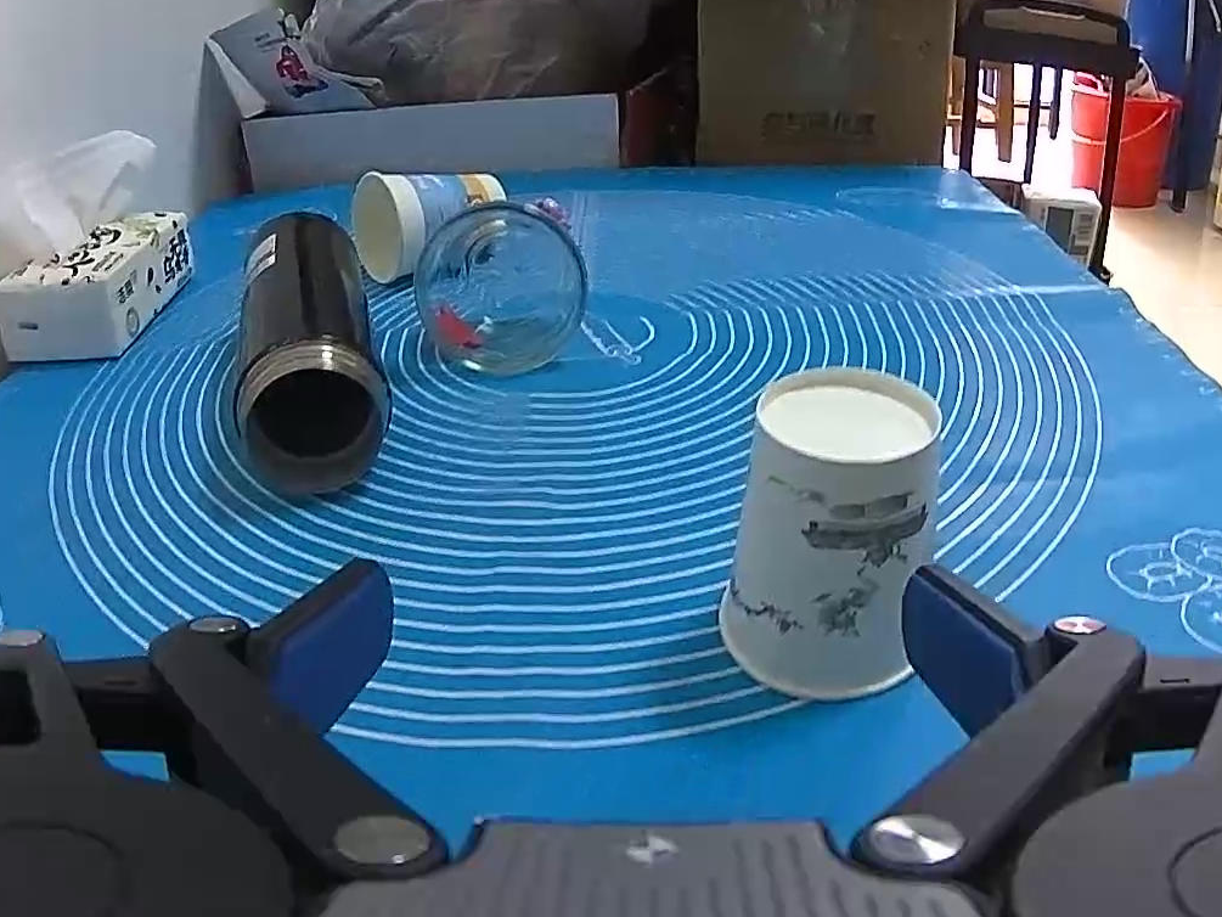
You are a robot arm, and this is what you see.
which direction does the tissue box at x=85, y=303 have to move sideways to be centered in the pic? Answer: Right
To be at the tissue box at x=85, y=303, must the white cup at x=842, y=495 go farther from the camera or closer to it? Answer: Farther
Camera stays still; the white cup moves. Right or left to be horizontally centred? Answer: Left
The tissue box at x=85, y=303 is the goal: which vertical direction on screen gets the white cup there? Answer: Up
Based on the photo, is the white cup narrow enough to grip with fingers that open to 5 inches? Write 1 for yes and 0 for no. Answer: 1
